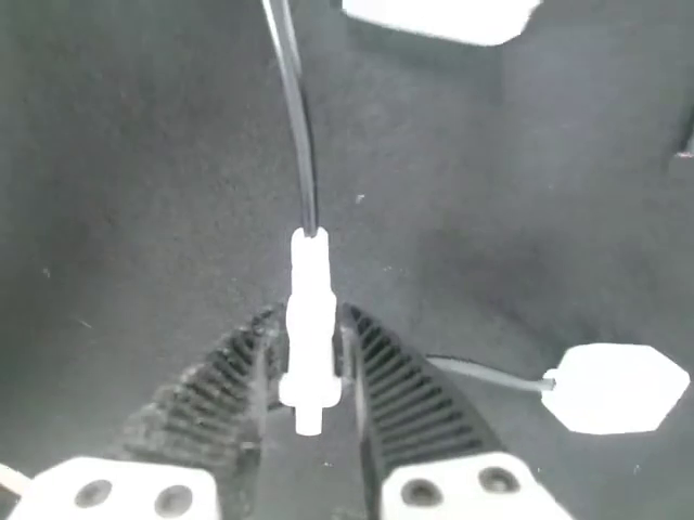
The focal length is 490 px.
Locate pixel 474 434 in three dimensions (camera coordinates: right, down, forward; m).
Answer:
(0.023, 0.032, 0.086)

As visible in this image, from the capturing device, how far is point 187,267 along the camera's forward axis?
18.2cm

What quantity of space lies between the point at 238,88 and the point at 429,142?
0.064 meters

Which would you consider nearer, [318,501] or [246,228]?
[246,228]

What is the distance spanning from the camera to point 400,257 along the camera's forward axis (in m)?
0.179

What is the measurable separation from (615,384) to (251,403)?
5.86 inches

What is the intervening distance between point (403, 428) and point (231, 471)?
0.100ft

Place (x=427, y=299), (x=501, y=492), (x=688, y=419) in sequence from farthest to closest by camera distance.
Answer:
(x=688, y=419) > (x=427, y=299) > (x=501, y=492)

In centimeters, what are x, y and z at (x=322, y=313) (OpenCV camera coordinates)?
(-0.5, 1.5, 12.2)

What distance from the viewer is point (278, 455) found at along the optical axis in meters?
0.215

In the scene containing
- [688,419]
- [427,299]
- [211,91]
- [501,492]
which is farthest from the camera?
[688,419]

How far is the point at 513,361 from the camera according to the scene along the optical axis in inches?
7.72

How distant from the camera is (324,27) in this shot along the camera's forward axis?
150 mm

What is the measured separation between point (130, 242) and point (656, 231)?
0.187m

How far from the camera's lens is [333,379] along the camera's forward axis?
0.408 ft

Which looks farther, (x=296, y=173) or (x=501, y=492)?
(x=296, y=173)

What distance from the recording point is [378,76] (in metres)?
0.155

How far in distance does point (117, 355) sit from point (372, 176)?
0.124m

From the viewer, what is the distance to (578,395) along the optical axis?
0.184 meters

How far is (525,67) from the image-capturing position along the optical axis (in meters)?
0.154

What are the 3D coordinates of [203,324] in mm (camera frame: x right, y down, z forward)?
(-53, 28, 191)

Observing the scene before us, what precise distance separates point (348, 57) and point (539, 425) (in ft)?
0.541

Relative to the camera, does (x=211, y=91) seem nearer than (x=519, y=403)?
Yes
